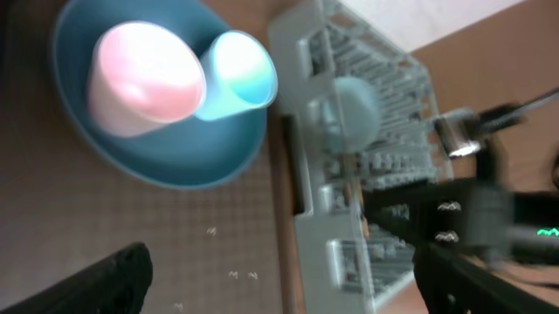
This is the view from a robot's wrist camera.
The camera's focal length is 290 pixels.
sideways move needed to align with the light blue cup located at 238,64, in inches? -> 1.8 inches to the left
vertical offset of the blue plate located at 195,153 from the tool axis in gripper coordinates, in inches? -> 2.4 inches down
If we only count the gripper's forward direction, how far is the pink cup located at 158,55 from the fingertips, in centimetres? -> 16.4 centimetres
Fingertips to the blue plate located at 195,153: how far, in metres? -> 0.236 metres
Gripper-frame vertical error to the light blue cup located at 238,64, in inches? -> 1.1 inches up
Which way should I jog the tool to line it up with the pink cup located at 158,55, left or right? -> Left
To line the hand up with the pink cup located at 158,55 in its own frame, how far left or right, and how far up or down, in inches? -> 3.8 inches to the left, then 1.8 inches up
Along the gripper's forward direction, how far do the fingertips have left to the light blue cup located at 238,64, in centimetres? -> 24.2 centimetres
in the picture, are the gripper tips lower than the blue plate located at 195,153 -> Yes
